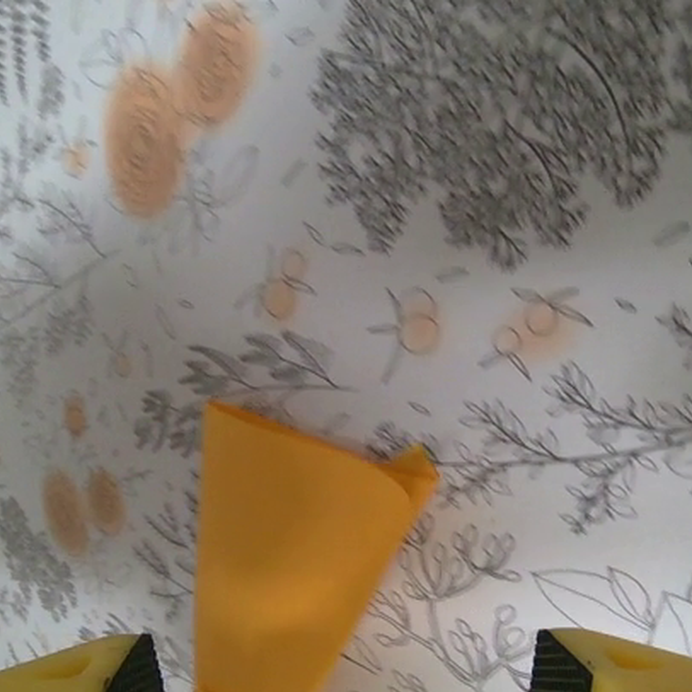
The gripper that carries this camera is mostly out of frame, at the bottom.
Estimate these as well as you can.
the paper at (283, 580) left-right relation to gripper: left
the paper at (283, 580) along-axis offset from the gripper tips: 90 millimeters
